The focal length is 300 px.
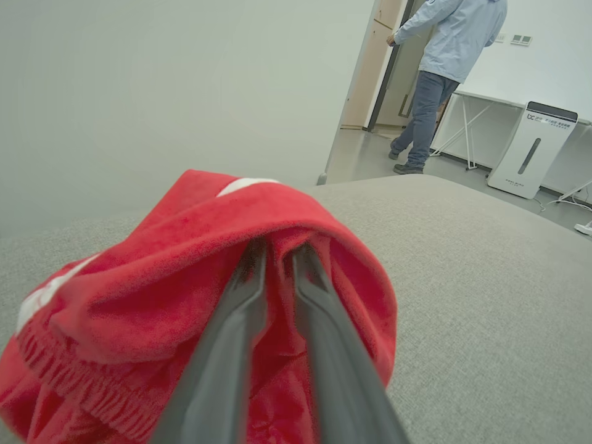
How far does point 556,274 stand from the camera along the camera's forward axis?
1.497ft

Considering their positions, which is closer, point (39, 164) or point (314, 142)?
point (39, 164)

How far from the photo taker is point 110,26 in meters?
0.448

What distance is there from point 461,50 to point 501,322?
7.959 ft

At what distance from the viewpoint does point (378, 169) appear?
2.528m

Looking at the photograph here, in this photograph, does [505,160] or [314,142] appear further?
[505,160]

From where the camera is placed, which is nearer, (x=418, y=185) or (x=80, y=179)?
(x=80, y=179)

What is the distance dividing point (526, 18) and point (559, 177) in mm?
1503

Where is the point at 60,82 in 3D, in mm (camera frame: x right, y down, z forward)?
(-367, -219, 432)

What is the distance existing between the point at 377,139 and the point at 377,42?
1.043 metres

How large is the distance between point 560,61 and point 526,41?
344mm

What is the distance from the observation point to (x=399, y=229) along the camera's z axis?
445mm

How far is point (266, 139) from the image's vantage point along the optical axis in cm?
79.9

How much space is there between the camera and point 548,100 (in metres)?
2.888

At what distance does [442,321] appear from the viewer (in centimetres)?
27.8

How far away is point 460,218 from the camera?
1.804 ft

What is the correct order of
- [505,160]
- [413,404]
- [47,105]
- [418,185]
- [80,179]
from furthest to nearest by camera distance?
1. [505,160]
2. [418,185]
3. [80,179]
4. [47,105]
5. [413,404]

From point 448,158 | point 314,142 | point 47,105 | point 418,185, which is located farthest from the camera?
point 448,158

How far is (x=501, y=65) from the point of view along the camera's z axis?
302.5 centimetres

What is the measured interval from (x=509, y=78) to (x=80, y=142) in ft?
12.136

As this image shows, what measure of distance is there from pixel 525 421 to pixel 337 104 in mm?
882

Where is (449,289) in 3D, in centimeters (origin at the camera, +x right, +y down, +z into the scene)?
(15.9, 7.1, 33.1)

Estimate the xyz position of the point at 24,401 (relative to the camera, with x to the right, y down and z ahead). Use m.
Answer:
(-0.121, 0.081, 0.120)
